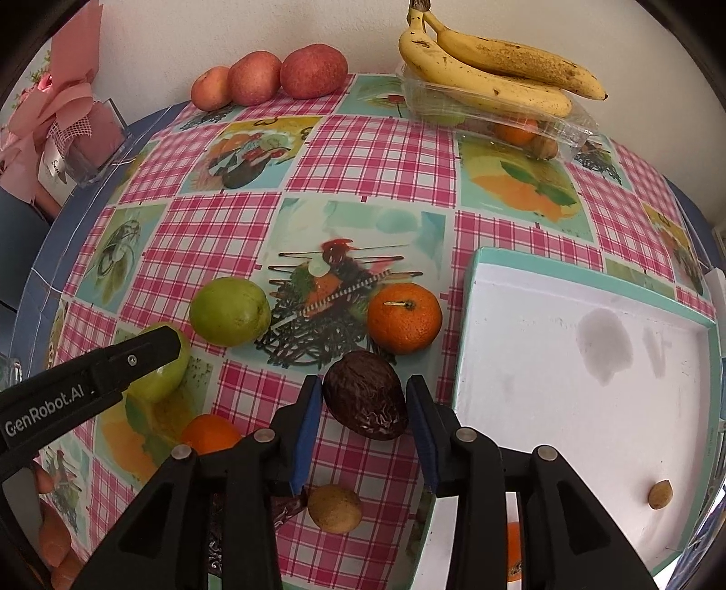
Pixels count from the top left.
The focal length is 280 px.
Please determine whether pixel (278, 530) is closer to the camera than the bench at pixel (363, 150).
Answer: yes
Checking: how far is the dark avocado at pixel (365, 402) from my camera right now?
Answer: 11.0 cm
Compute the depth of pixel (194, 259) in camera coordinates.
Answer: 17.4 cm
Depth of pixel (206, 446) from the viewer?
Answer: 10.3 cm
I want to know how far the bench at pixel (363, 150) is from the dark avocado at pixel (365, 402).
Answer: 18.4 cm
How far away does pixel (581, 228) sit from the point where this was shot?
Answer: 15.4 cm
